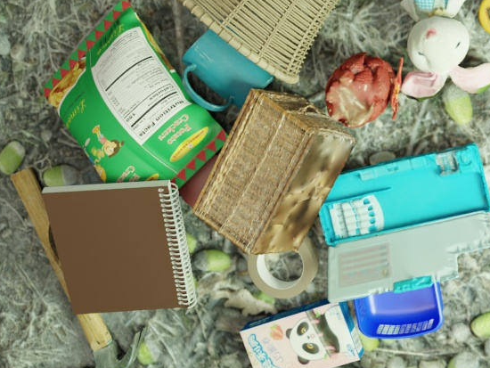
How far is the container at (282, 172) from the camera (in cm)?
105.3
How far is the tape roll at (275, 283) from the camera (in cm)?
112.6
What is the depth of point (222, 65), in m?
1.038
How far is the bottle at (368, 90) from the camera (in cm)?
103.7
